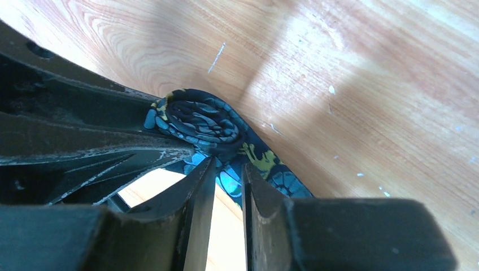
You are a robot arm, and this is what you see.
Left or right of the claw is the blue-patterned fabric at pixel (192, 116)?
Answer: left
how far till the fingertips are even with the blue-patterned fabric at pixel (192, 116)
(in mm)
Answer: about 14 millimetres
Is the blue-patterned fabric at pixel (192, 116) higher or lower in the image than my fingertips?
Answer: higher
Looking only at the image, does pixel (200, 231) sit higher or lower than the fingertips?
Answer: lower
